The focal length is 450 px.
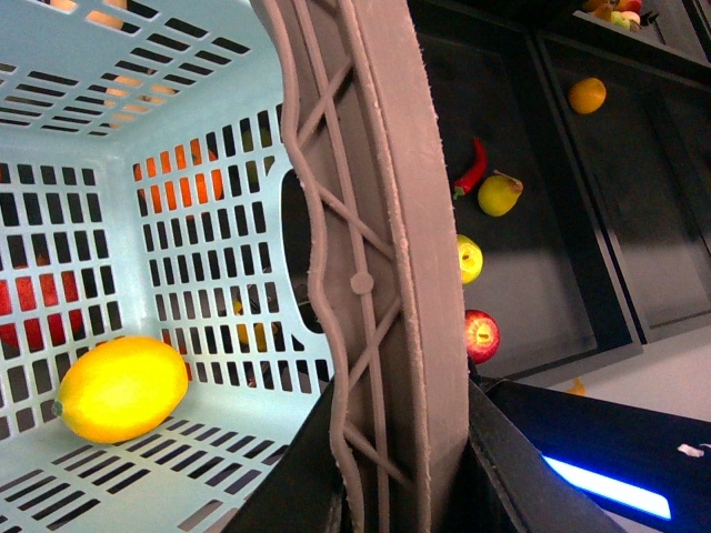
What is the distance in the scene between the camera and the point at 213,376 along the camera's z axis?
0.343 metres

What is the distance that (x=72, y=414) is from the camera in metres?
0.263

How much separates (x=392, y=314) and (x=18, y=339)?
311mm

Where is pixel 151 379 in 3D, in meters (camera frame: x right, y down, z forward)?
(-0.130, 0.070, 0.283)

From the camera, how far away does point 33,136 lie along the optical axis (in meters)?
0.292

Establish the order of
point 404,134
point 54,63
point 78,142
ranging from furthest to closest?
point 78,142
point 54,63
point 404,134

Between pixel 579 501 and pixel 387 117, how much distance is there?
60mm

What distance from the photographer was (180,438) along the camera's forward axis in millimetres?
290

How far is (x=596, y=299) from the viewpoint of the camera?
34.42 inches

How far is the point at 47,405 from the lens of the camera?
0.295m

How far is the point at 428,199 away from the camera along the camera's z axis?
6.7 cm

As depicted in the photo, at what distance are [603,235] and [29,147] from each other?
939mm

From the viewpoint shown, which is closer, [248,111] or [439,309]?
[439,309]

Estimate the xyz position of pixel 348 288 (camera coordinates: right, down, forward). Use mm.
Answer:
(-1, 3, 71)

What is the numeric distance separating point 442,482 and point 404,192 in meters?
0.044

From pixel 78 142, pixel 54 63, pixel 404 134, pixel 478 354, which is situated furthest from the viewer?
pixel 478 354

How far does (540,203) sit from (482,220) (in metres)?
0.191

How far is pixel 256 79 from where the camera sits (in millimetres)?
263

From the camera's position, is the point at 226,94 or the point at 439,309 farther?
the point at 226,94

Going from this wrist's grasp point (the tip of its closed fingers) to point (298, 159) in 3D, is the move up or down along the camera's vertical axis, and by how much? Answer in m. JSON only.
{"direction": "up", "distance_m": 0.039}

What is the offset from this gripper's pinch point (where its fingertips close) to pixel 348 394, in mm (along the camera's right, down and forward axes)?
(-10, -2, -34)

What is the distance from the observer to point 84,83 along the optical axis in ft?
0.805

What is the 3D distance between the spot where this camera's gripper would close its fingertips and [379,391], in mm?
35

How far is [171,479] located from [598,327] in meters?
0.850

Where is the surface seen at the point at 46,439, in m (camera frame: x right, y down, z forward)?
(-0.199, 0.109, 0.284)

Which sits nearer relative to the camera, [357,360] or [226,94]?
[357,360]

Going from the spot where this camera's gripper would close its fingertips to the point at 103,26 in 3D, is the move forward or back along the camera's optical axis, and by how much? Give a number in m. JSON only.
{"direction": "forward", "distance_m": 0.103}
